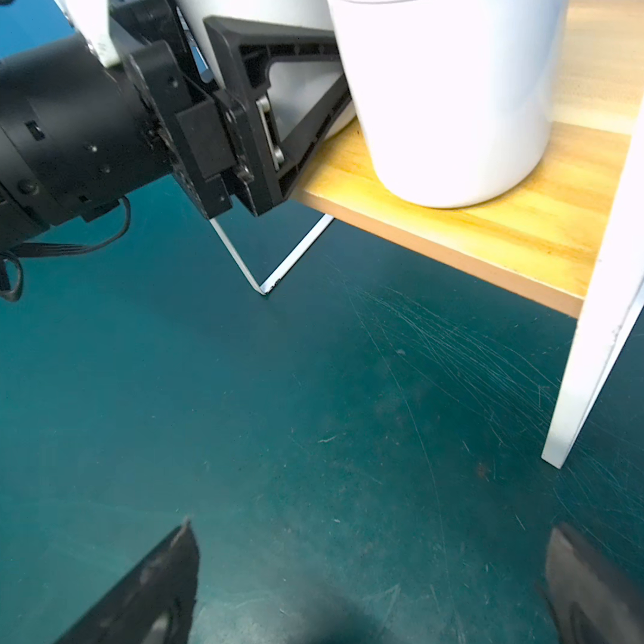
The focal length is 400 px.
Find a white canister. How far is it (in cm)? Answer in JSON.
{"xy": [449, 58], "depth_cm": 12.0}
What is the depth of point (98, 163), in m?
0.156
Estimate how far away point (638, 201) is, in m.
0.091
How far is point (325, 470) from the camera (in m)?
0.293
